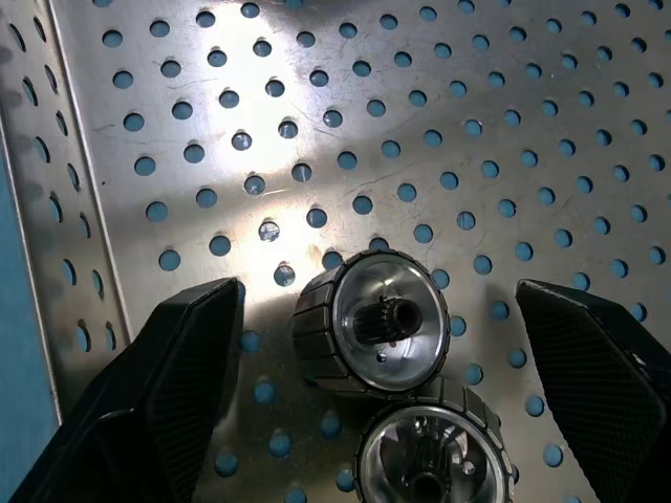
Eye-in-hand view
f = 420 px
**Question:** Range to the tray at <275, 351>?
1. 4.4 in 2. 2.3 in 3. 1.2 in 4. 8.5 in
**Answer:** 1. 4.4 in

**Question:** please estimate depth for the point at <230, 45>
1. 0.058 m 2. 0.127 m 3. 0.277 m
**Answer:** 2. 0.127 m

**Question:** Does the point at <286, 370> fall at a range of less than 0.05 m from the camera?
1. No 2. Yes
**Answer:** 1. No

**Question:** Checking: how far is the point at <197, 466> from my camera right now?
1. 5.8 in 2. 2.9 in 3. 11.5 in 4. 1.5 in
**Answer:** 2. 2.9 in

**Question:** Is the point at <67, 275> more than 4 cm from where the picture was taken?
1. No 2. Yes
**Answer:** 2. Yes

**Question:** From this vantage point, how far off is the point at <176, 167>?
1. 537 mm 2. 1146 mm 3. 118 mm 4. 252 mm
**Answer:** 3. 118 mm

